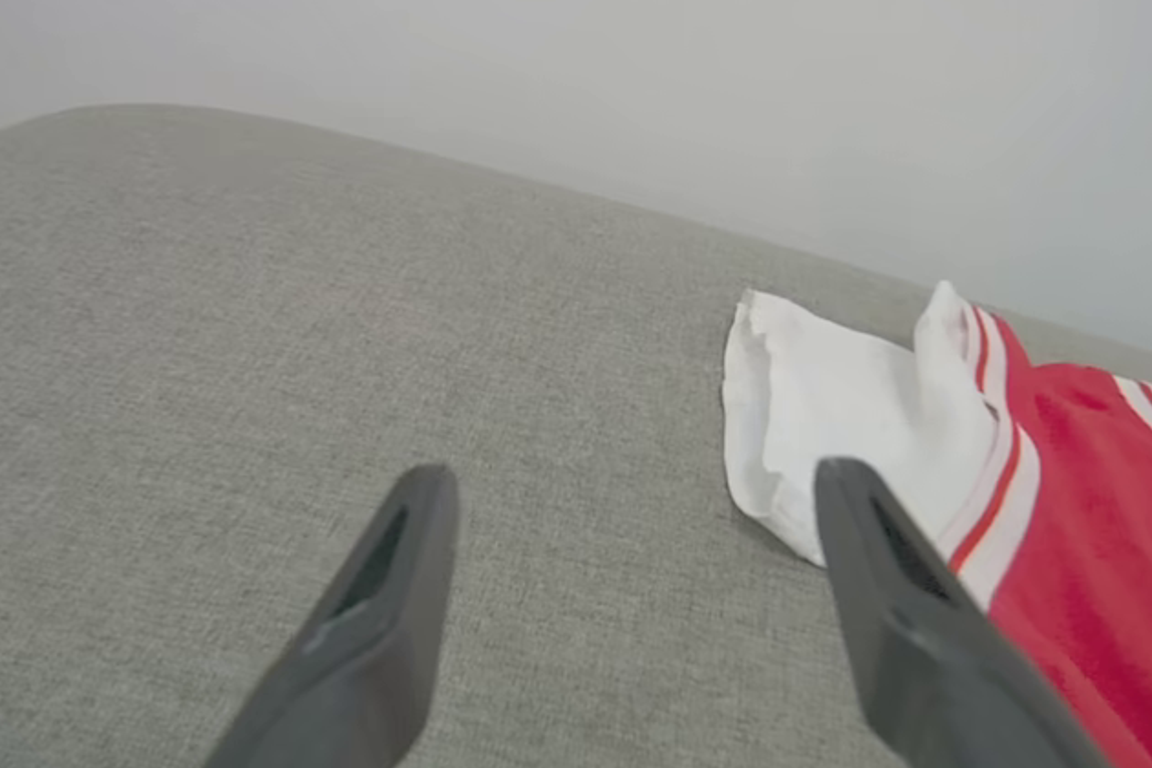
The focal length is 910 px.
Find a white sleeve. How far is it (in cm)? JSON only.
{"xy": [834, 394], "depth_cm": 31.0}
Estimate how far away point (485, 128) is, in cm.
57.5
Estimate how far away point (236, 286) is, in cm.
30.6
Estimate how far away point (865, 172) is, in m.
0.560
